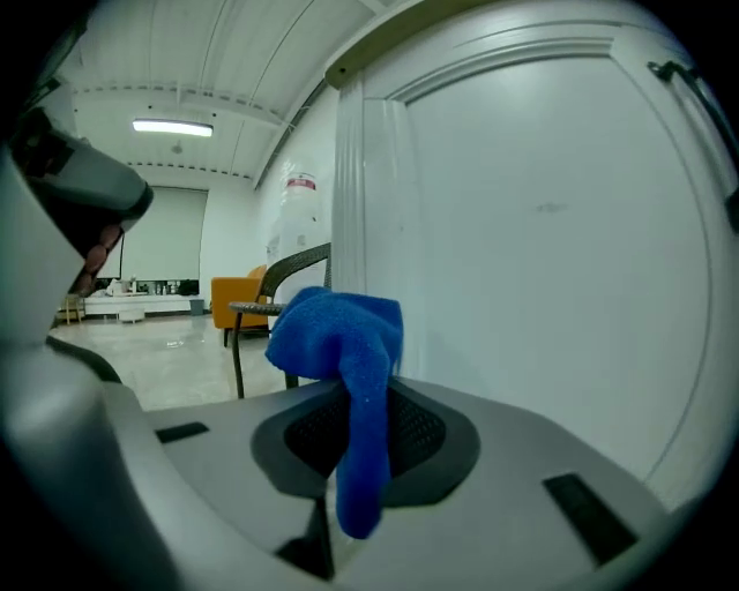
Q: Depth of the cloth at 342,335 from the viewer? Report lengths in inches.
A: 3.5 inches
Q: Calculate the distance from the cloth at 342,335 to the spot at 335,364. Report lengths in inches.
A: 0.7 inches
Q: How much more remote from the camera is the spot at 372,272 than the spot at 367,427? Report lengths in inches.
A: 2.5 inches
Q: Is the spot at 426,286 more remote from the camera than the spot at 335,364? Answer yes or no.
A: Yes
